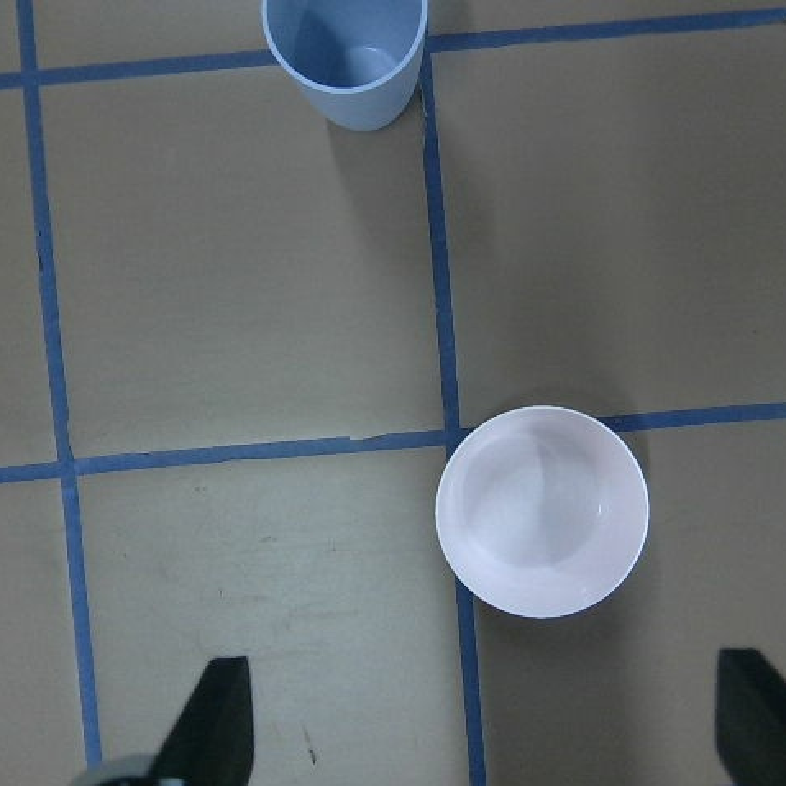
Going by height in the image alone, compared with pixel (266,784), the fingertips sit higher.
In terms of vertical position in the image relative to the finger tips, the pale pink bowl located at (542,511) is further up.
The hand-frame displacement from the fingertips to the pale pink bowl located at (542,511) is 6.2 centimetres to the right, 4.9 centimetres down and 31.1 centimetres forward.
